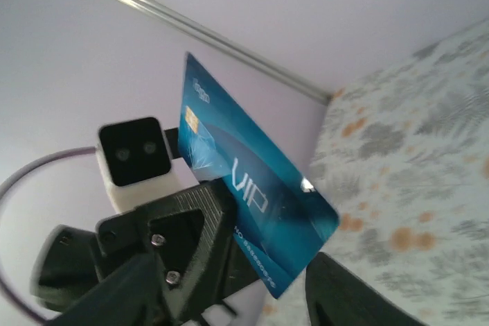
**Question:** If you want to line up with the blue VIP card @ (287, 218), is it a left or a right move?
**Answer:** Right.

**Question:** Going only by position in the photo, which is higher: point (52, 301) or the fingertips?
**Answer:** The fingertips.

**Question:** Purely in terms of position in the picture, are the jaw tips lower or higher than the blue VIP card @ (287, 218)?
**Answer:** Lower.

